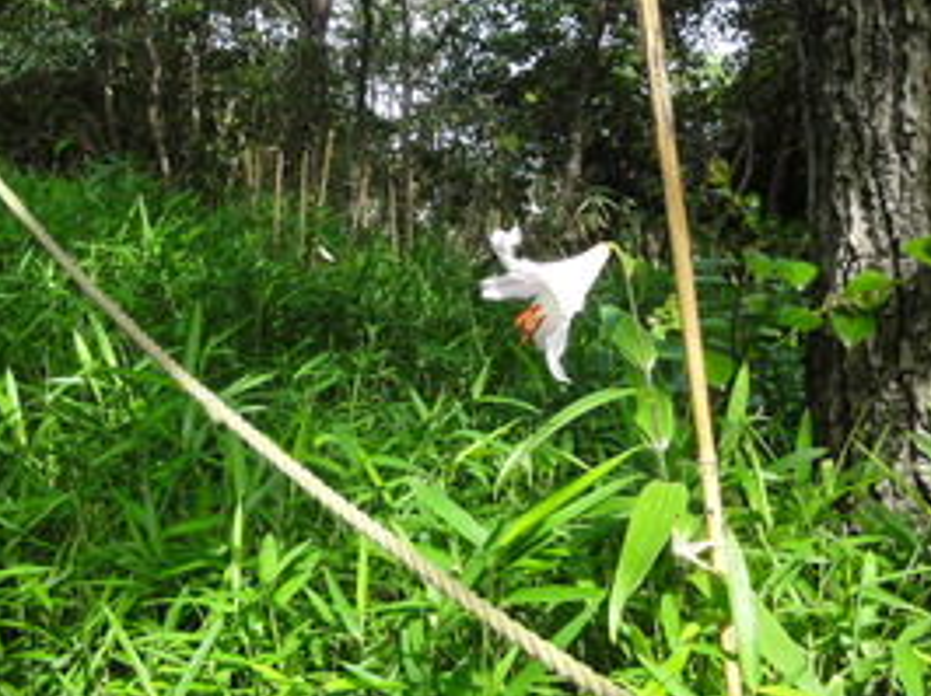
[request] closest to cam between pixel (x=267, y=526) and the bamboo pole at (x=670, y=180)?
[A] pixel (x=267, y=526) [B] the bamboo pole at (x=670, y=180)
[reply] [B] the bamboo pole at (x=670, y=180)
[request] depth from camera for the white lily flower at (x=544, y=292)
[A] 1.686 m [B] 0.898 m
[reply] [B] 0.898 m
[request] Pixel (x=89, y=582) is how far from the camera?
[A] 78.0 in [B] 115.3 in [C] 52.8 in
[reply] [C] 52.8 in
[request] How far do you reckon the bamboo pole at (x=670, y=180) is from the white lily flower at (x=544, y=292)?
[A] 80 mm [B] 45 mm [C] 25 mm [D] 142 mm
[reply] [D] 142 mm
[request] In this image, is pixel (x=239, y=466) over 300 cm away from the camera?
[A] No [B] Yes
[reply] [A] No
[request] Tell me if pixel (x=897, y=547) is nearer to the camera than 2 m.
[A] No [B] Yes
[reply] [B] Yes
